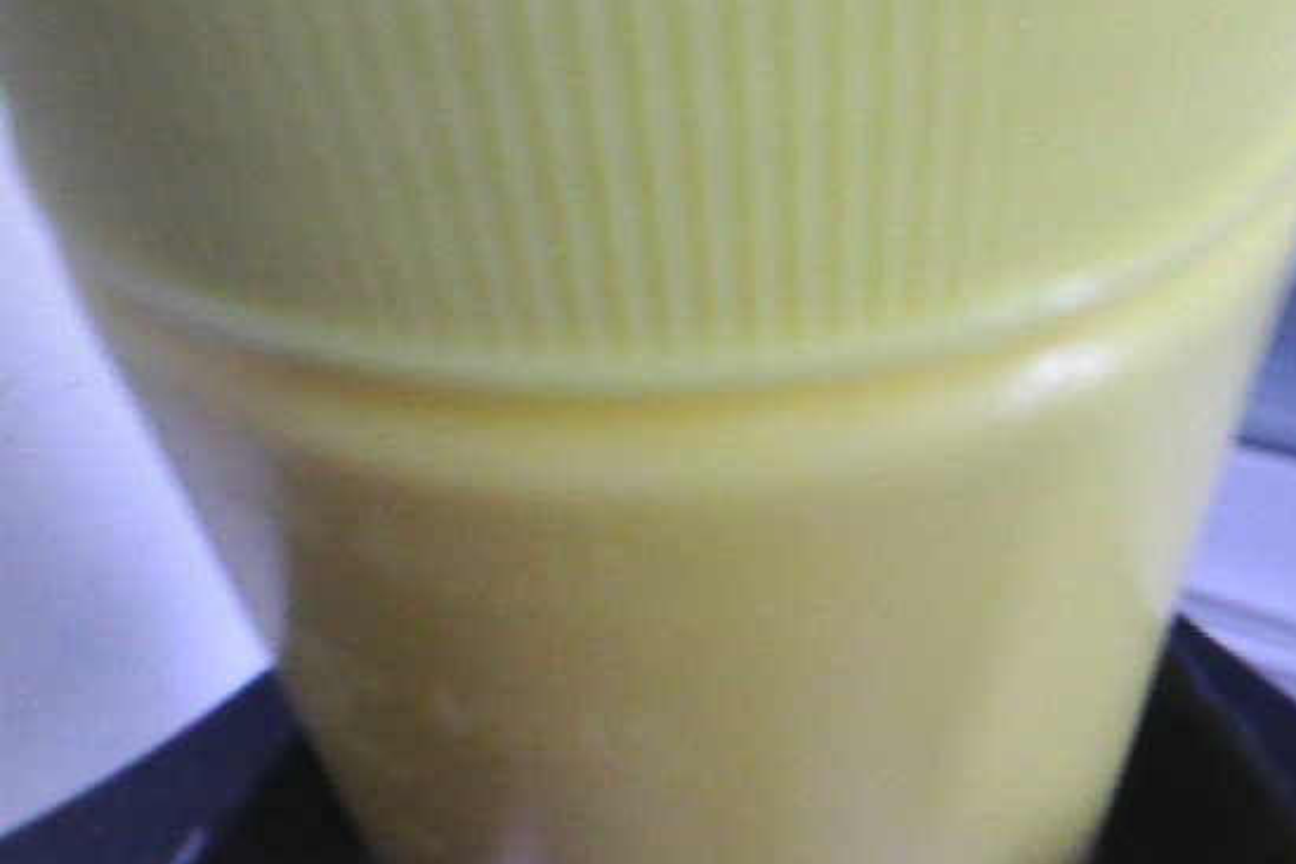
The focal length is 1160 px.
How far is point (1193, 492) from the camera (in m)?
0.06
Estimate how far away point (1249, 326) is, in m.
0.06
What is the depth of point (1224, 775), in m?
0.07
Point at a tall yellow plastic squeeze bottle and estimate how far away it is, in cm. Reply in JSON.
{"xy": [678, 246], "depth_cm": 4.6}
